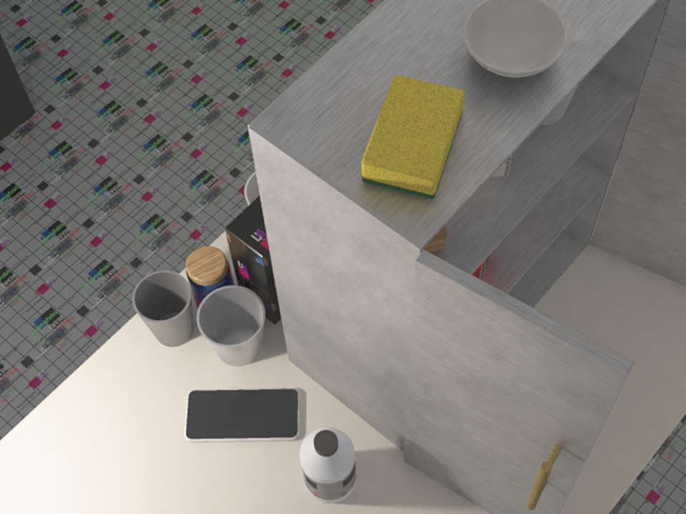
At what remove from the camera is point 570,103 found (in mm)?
1274

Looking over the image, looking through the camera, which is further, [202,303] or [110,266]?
[110,266]

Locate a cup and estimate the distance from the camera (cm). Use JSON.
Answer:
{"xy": [233, 324], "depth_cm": 153.8}

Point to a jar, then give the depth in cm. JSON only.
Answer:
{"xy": [207, 272], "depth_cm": 147.0}

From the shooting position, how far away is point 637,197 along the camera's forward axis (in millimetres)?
1447

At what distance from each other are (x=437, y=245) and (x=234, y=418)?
0.45 metres

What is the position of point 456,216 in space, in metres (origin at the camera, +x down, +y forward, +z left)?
(-0.045, 1.201, -0.125)

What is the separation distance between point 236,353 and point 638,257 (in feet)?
1.93

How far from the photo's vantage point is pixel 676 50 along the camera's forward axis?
120.2cm

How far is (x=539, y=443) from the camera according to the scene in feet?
3.71

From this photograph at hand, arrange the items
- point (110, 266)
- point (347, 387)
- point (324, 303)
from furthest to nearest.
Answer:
point (110, 266)
point (347, 387)
point (324, 303)

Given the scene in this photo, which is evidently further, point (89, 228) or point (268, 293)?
point (89, 228)

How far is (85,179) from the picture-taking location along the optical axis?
2.78 metres

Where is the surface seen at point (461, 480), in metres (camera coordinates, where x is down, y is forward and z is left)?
(0.281, 1.364, -0.148)

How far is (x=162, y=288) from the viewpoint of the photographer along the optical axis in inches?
59.32

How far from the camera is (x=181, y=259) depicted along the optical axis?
2654 millimetres

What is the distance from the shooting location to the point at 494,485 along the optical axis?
130.9cm

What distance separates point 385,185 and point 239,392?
1.881 ft

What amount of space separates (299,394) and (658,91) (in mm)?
613
